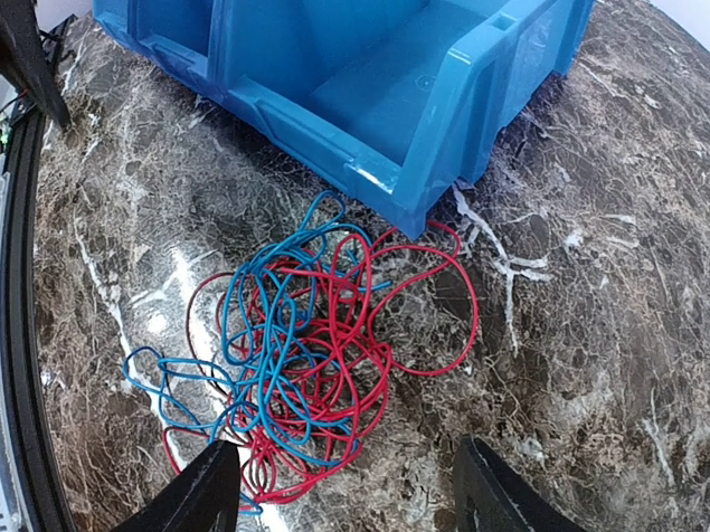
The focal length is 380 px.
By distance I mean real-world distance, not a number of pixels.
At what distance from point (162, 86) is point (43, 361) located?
0.872 ft

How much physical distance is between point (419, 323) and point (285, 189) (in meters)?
0.118

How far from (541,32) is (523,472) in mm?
231

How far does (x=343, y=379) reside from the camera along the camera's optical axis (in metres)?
0.189

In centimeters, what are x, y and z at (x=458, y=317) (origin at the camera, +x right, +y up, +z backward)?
(5.4, -2.7, -19.5)

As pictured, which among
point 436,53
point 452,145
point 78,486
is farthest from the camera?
point 436,53

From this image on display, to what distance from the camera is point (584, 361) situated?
17.6 cm

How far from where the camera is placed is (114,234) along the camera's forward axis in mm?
250

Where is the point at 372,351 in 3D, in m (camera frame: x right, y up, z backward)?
(0.009, -0.044, -0.192)

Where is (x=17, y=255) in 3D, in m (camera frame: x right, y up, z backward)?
(-0.319, 0.010, -0.265)

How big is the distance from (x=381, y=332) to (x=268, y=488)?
0.104 metres

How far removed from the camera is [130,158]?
0.276m

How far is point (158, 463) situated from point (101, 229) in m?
0.181

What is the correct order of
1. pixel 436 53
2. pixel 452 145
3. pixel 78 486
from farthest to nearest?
pixel 436 53 → pixel 78 486 → pixel 452 145

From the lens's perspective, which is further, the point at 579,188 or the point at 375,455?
the point at 579,188

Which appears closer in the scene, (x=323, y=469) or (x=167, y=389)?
(x=323, y=469)

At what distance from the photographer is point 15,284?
0.830 feet

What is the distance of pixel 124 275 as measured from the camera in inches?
9.25

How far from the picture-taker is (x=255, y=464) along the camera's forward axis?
18.0 centimetres

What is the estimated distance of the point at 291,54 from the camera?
22.2cm

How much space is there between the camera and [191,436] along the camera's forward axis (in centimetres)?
19.0

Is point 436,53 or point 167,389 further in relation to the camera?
point 436,53

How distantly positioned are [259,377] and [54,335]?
186 mm
